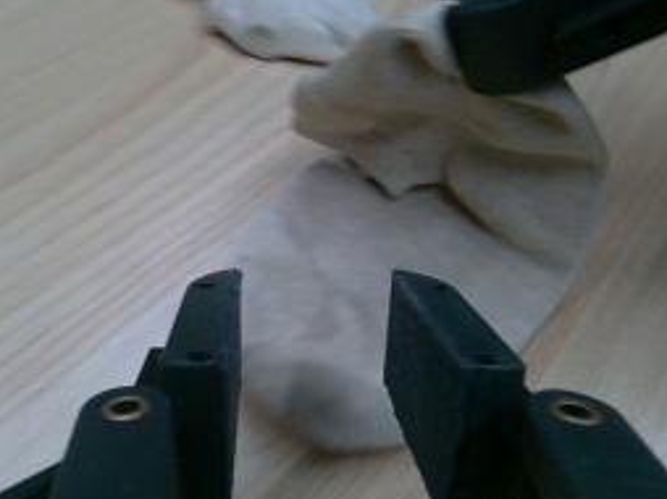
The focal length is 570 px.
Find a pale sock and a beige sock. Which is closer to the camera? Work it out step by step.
Pale sock: at (290, 14), depth ≈ 21.9 cm
Beige sock: at (473, 211), depth ≈ 17.3 cm
Comparison: 17.3 < 21.9
Closer: beige sock
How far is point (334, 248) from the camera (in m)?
0.167
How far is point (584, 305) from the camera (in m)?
0.164
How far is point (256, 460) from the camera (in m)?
0.133
